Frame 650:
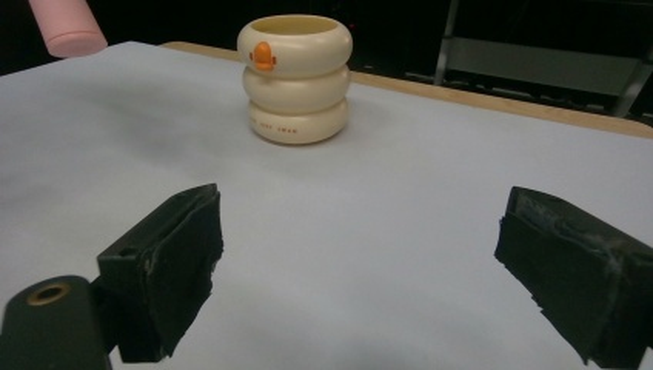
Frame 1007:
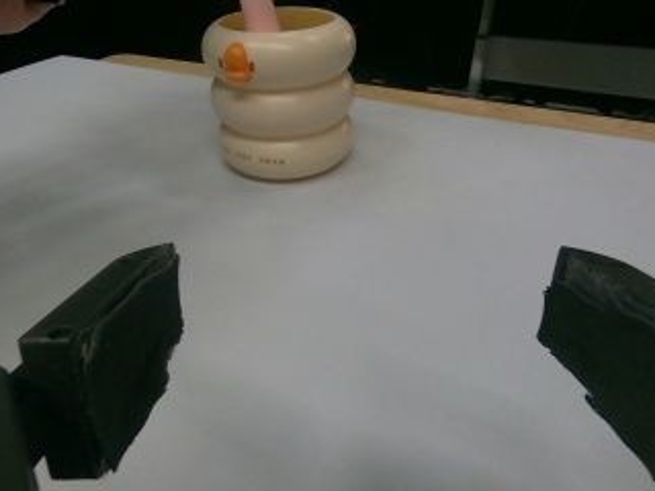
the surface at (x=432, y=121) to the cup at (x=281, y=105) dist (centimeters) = 17.4
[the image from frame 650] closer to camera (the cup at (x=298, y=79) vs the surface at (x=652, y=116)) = cup at (x=298, y=79)
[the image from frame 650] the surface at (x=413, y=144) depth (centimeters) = 32.5
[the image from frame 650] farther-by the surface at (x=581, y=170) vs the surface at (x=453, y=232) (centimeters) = 5.9
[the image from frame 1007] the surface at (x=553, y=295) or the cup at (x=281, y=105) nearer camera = surface at (x=553, y=295)
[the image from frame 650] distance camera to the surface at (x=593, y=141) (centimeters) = 33.0
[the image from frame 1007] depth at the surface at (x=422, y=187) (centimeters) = 30.9
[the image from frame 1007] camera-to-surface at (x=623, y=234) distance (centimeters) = 26.2
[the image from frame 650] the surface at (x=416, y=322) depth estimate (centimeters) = 17.8
